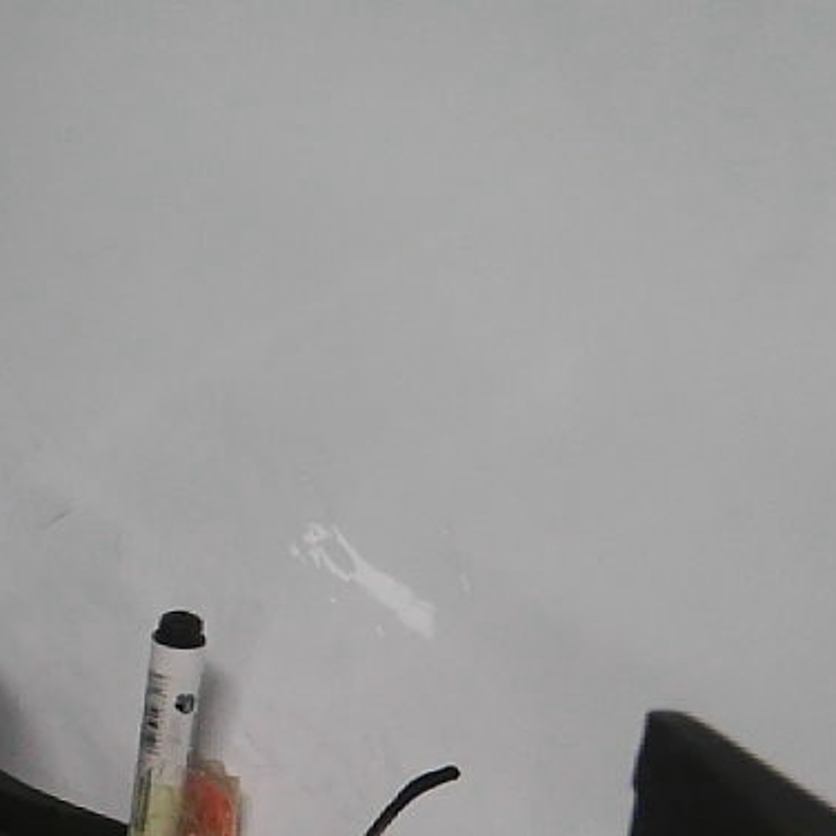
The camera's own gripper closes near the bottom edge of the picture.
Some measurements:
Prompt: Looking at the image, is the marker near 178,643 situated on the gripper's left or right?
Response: Left.

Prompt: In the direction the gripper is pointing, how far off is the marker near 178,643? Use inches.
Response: 8.3 inches.

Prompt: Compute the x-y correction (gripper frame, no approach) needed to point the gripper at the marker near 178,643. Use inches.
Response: Left 1.0 inches, then down 3.6 inches.

